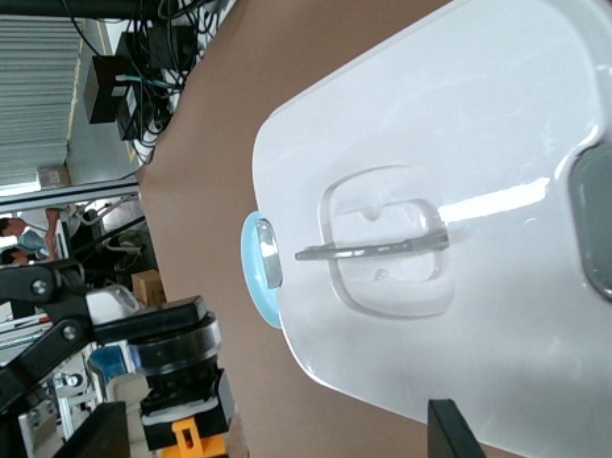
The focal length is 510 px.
Q1. So which is further, the spot at pixel (178, 317) or the spot at pixel (415, 257)?
A1. the spot at pixel (415, 257)

Q2. Along the viewing direction, how far away is the spot at pixel (76, 17), in mm?
A2. 1011 mm

Q3. Out of the spot at pixel (277, 279) and the switch @ (188, 440), which one is the farther away?
A3. the spot at pixel (277, 279)

Q4. How far does the camera sit from the spot at pixel (516, 428), in mm?
A4. 260 mm

